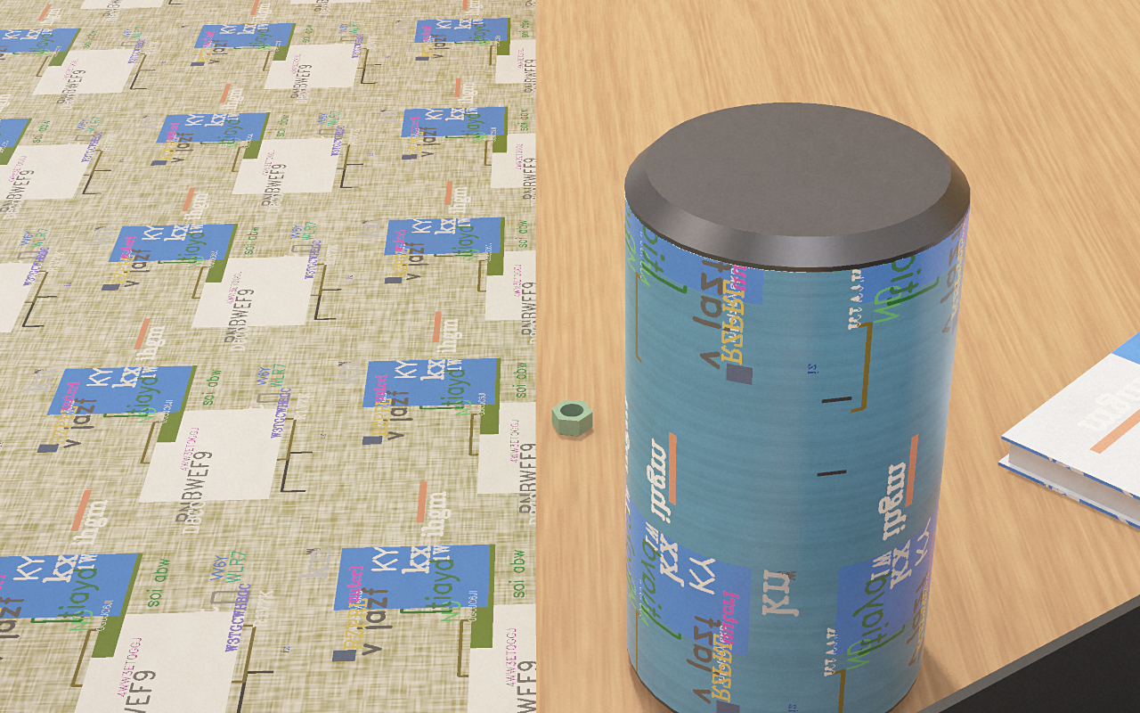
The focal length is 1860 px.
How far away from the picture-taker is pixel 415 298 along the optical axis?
220.4 cm

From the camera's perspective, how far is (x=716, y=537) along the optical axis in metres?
0.367

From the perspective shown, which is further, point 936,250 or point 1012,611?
point 1012,611

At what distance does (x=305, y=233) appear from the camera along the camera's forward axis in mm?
2349

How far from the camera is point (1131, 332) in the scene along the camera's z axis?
0.535 meters

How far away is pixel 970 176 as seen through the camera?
62.2cm

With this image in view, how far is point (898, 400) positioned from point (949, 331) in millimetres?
18

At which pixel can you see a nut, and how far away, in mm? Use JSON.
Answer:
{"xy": [572, 417], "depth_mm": 494}

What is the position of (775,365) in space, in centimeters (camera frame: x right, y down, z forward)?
(3.8, 0.2, 34.2)

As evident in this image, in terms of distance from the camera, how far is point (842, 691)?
385 millimetres

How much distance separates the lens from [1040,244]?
58.1 centimetres

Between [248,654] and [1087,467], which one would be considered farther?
[248,654]

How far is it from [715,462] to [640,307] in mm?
33

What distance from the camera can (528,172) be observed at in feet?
8.145

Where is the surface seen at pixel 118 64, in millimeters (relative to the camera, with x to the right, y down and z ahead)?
(-683, -441, 2821)

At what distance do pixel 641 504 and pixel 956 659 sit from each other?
8.9 centimetres

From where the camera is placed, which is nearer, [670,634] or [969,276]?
[670,634]

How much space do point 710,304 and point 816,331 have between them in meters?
0.020
